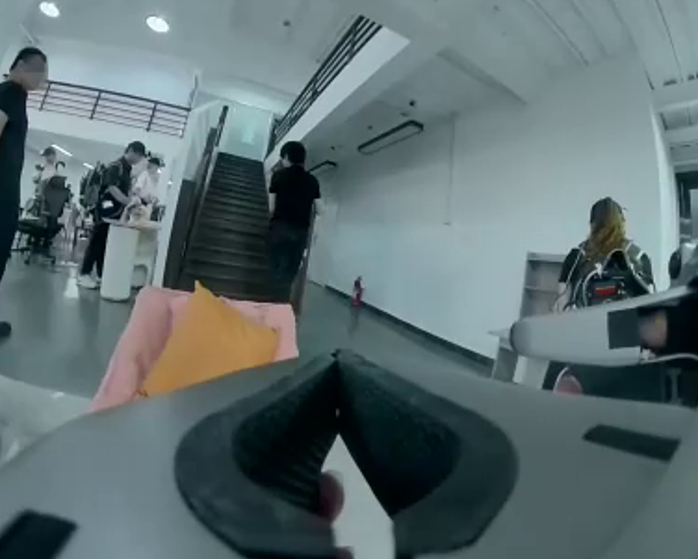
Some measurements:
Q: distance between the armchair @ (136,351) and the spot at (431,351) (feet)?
Approximately 8.6 feet.
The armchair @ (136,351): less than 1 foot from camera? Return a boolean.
False
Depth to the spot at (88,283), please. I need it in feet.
Approximately 7.6 feet.
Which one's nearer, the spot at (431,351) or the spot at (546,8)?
The spot at (546,8).
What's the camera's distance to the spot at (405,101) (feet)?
Approximately 8.7 feet.
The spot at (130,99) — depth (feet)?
Approximately 13.6 feet.
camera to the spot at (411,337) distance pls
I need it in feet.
Approximately 10.7 feet.
